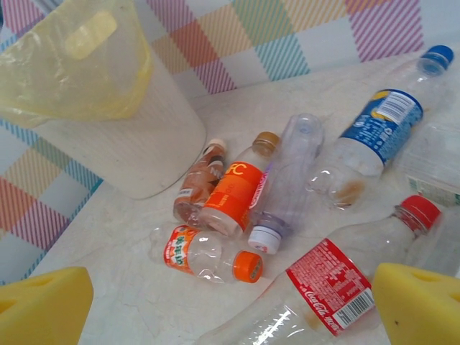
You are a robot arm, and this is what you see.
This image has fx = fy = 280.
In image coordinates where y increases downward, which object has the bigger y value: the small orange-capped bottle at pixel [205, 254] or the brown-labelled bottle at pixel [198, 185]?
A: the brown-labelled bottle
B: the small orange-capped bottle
B
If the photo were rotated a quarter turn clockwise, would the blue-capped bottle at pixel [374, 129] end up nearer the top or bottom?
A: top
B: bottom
B
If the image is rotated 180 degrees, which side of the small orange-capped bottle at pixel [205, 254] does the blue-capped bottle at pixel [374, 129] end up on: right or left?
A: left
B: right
A
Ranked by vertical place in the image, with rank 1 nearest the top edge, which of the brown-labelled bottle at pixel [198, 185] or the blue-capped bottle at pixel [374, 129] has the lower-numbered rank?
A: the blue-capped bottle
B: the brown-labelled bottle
A
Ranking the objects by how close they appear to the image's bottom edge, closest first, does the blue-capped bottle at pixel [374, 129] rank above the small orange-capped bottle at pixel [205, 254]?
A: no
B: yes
A
